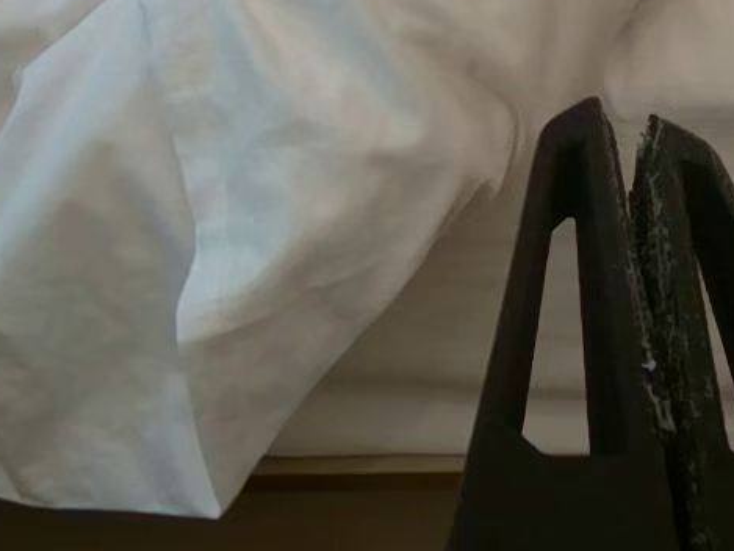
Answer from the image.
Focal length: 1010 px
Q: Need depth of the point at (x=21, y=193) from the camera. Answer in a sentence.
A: The distance between the lens and the point at (x=21, y=193) is 37 cm.
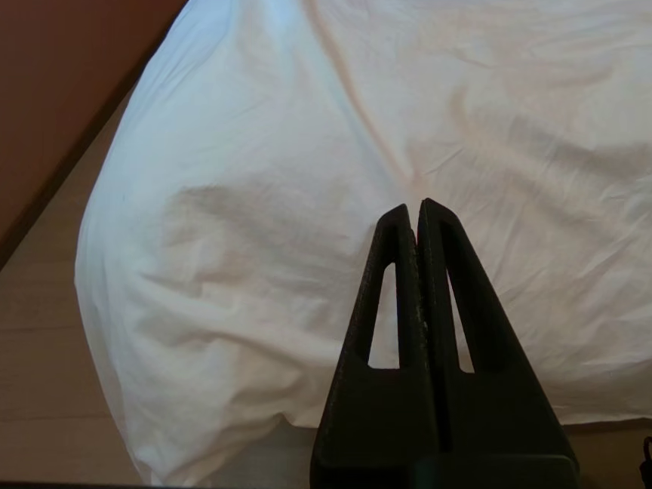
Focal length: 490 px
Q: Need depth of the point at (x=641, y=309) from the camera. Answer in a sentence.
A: The distance between the lens and the point at (x=641, y=309) is 33 cm.
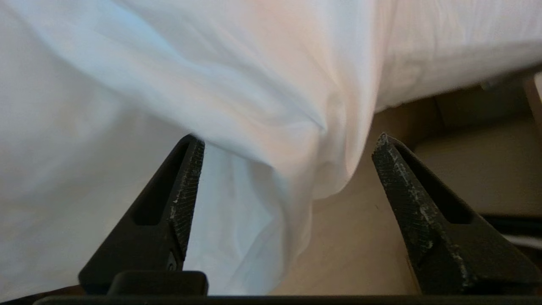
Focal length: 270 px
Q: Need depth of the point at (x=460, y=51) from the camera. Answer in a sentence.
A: The distance between the lens and the point at (x=460, y=51) is 39 cm.
